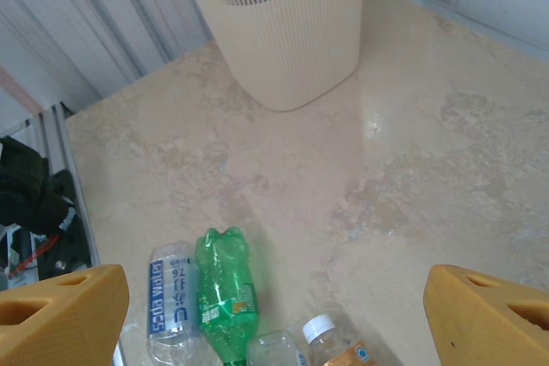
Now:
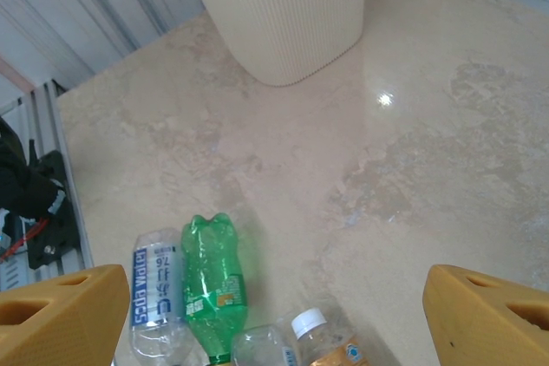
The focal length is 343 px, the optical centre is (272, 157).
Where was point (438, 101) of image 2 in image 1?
[429, 126]
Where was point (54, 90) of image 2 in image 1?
[62, 112]
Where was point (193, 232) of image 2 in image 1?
[208, 244]
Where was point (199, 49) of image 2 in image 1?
[205, 76]
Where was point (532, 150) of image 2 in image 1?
[515, 170]
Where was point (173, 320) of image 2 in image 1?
[189, 328]
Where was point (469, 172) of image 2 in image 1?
[460, 189]
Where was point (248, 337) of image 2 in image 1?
[262, 342]
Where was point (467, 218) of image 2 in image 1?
[460, 231]
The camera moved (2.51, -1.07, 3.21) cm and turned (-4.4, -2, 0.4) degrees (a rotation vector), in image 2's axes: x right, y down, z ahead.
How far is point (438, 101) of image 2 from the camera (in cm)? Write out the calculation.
Match in image 1: (429, 126)
Lens distortion: small
Corrected for the turn = (429, 126) rotated by (4.4, 2, -0.4) degrees = (445, 97)
Shift in x = 445 − 438 = 7 px, too small to triangulate
Depth ≈ 44.3 cm
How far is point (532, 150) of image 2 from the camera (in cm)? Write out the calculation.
Match in image 1: (515, 170)
Lens distortion: small
Corrected for the turn = (515, 170) rotated by (4.4, 2, -0.4) degrees = (534, 142)
Shift in y = 142 − 150 = -8 px, too small to triangulate
Depth ≈ 37.9 cm
